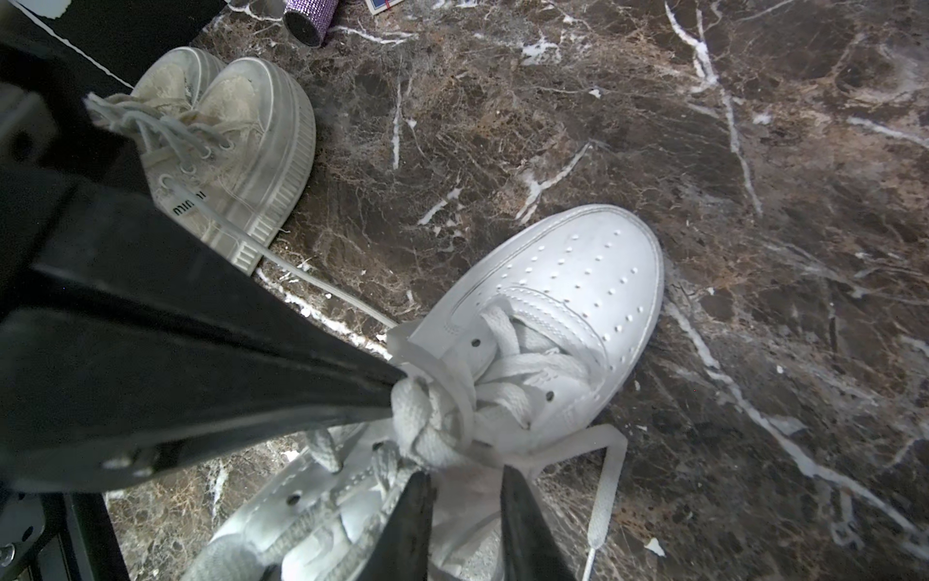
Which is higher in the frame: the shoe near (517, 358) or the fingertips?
the shoe near (517, 358)

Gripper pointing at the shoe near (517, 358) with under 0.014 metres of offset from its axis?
no

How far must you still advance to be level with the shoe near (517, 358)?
approx. 0.039 metres

